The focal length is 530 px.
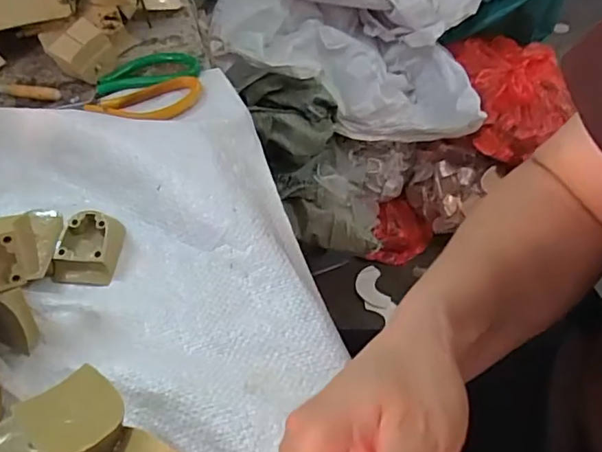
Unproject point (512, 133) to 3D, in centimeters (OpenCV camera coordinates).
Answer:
(42.1, -18.7, 112.6)

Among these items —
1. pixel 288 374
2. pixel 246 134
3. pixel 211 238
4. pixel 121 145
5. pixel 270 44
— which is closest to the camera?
pixel 288 374

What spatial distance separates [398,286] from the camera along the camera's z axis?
122.4 cm

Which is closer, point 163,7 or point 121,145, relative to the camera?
point 121,145

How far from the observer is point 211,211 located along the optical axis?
365mm

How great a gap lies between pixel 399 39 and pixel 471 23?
7.24 inches

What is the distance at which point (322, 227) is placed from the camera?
41.46 inches

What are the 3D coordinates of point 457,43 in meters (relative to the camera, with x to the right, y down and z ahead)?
(0.347, -0.410, 1.235)

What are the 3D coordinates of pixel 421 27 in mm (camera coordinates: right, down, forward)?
(248, -417, 1147)

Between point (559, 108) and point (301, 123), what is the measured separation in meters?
0.576

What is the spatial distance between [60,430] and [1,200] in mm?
252

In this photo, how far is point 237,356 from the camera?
31.0 cm

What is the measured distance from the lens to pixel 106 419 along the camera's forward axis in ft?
0.741

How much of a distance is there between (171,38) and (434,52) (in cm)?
73.0

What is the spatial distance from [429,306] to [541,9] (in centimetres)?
123.4

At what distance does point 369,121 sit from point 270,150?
257 mm

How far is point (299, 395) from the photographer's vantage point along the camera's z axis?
11.64 inches

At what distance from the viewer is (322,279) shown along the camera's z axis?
1.225 metres

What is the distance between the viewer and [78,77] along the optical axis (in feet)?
1.666

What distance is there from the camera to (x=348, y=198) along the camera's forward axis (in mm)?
1101

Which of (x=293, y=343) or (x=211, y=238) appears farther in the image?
(x=211, y=238)

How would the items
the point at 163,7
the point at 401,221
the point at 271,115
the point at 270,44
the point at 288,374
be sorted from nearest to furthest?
the point at 288,374 < the point at 163,7 < the point at 271,115 < the point at 270,44 < the point at 401,221

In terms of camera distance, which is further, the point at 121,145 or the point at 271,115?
the point at 271,115
